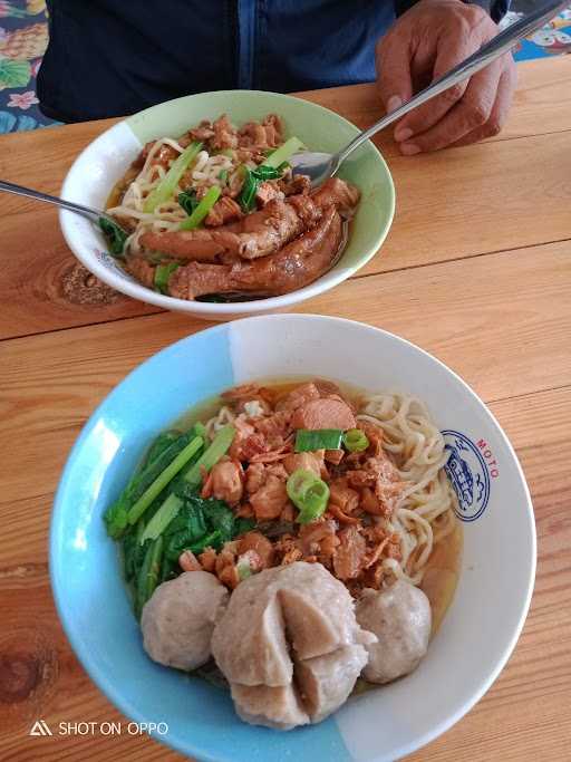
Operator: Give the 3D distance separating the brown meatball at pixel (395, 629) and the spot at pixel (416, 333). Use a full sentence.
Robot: The actual distance between the brown meatball at pixel (395, 629) and the spot at pixel (416, 333) is close to 174 mm.
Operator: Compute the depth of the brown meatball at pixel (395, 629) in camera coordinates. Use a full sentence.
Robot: The z-distance from the camera to the brown meatball at pixel (395, 629) is 344 mm.
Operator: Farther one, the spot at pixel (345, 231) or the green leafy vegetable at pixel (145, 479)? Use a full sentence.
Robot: Measured from the camera, the farther of the spot at pixel (345, 231) and the green leafy vegetable at pixel (145, 479) is the spot at pixel (345, 231).
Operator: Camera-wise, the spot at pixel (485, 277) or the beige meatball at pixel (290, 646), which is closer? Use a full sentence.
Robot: Comparing the spot at pixel (485, 277) and the beige meatball at pixel (290, 646), the smaller distance from the camera belongs to the beige meatball at pixel (290, 646).
